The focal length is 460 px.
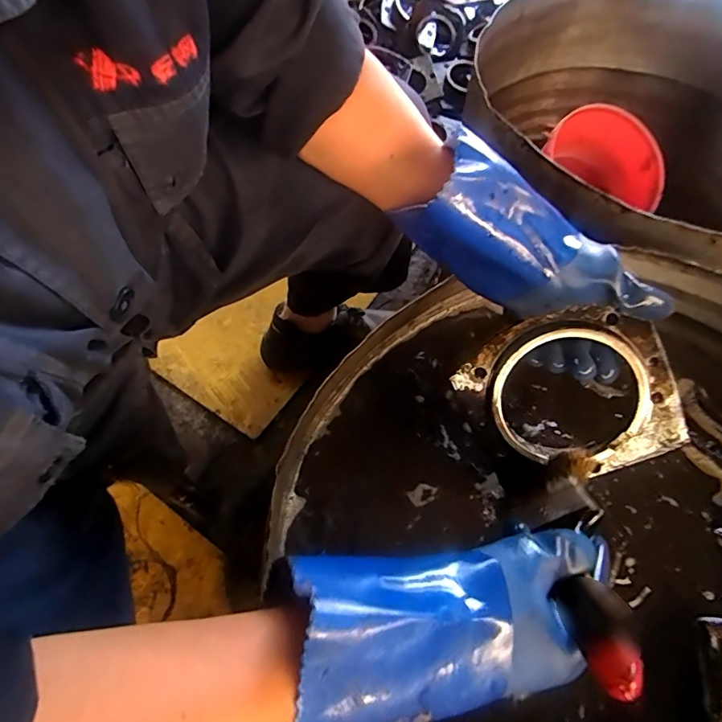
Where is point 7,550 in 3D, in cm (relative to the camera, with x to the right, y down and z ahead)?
(-21.5, 11.5, 28.3)

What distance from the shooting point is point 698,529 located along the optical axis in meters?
0.419

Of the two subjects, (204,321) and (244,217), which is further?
(204,321)

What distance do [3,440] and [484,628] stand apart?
232 millimetres

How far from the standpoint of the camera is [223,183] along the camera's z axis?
15.80 inches

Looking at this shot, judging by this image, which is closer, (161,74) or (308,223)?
(161,74)

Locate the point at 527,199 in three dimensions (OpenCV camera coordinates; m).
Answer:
(0.113, -0.109, 0.315)

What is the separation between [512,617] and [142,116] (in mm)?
325

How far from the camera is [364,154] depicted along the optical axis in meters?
0.339

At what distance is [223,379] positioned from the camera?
0.799 metres

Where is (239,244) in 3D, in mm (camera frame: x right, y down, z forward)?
(-109, -104, 418)

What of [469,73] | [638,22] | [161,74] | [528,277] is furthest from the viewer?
[469,73]

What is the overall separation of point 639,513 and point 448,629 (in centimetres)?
29.1

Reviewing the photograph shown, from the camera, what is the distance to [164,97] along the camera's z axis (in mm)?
236

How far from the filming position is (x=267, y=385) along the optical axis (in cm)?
79.9

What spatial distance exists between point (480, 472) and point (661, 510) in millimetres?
164

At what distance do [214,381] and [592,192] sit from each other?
622 millimetres

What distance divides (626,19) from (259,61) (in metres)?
0.789

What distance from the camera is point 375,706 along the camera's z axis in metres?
0.210

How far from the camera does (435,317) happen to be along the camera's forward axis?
0.511 metres

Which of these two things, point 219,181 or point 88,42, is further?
point 219,181

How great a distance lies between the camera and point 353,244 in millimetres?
475

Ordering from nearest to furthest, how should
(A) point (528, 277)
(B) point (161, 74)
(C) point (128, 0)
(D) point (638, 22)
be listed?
1. (C) point (128, 0)
2. (B) point (161, 74)
3. (A) point (528, 277)
4. (D) point (638, 22)
